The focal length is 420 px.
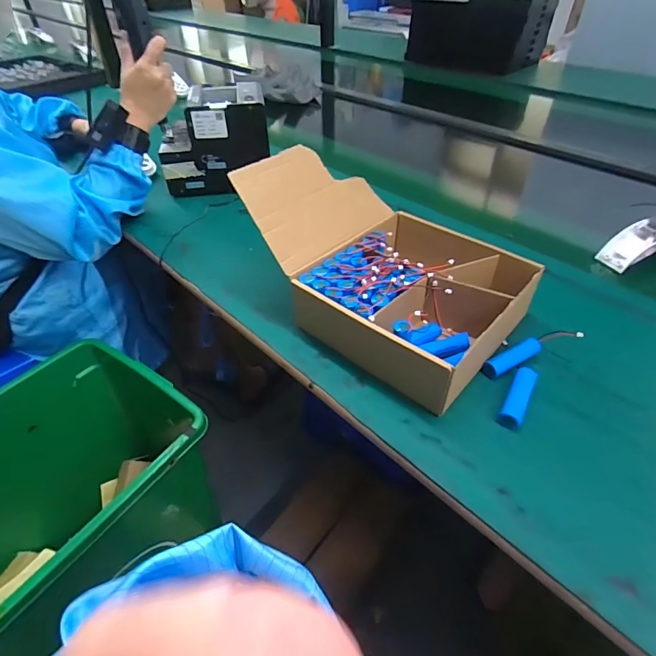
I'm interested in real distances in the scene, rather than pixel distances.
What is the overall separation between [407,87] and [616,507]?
1.703 metres

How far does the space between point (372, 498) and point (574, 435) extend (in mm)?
726

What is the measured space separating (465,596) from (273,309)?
738mm

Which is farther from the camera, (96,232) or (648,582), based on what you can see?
(96,232)

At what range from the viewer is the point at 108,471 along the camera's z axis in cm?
86.0

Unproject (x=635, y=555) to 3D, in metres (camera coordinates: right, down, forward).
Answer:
(0.229, 0.170, 0.311)

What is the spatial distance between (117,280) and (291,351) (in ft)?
1.936

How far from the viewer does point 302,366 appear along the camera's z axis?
0.448m

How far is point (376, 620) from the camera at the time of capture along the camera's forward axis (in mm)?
923

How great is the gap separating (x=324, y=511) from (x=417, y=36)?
5.231 ft

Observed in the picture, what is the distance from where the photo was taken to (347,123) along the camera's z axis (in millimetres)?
2685

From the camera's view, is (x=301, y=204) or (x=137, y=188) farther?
(x=137, y=188)

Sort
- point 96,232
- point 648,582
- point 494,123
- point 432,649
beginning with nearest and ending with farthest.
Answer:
point 648,582, point 96,232, point 432,649, point 494,123

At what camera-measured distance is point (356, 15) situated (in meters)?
2.361

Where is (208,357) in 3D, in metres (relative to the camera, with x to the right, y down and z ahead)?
(-0.327, 0.082, 1.140)

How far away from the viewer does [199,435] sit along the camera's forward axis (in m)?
0.588

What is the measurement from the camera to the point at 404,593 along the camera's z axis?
920mm

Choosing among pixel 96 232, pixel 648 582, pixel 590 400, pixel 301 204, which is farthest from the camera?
pixel 96 232

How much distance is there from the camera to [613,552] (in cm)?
31.3

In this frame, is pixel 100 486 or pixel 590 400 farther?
pixel 100 486

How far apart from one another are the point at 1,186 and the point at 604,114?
1.769 m

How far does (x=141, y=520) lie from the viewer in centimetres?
67.9

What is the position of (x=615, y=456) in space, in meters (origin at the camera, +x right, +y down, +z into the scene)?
(0.252, 0.112, 0.365)
